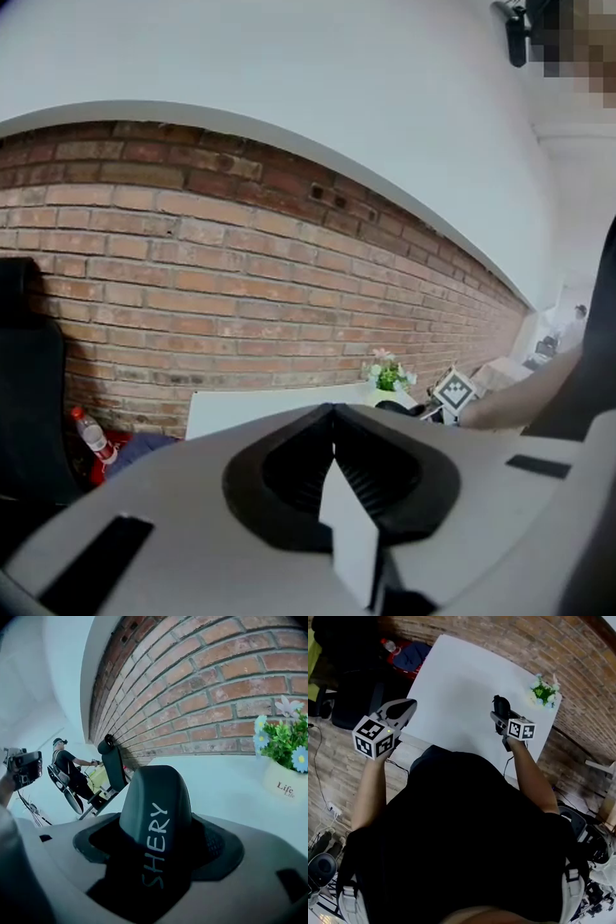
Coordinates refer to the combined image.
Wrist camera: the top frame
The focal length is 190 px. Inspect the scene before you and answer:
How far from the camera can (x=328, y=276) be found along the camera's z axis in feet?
1.93

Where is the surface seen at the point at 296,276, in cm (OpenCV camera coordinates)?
(-3.2, -9.0, 55.3)

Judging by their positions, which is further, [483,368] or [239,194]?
[483,368]

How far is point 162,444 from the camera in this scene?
1.645 ft

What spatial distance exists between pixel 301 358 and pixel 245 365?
0.607 ft

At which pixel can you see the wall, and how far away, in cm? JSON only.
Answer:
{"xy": [169, 278], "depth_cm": 43.8}

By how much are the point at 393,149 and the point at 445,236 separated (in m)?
0.52

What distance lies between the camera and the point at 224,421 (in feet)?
1.54

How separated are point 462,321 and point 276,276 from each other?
1.15 m

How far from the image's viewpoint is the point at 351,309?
0.65 meters

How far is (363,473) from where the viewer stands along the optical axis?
7.7 centimetres

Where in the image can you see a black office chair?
[3,369]

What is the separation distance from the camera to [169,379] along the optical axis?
0.50 metres

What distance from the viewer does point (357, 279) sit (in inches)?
24.71

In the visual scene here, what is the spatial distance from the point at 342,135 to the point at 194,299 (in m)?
0.52

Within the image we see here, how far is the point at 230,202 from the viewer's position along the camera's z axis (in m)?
0.43

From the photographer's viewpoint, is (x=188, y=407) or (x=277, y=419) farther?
(x=188, y=407)

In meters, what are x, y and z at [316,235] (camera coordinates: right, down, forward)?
(0.022, -0.207, 0.534)

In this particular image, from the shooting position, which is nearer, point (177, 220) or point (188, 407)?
point (177, 220)
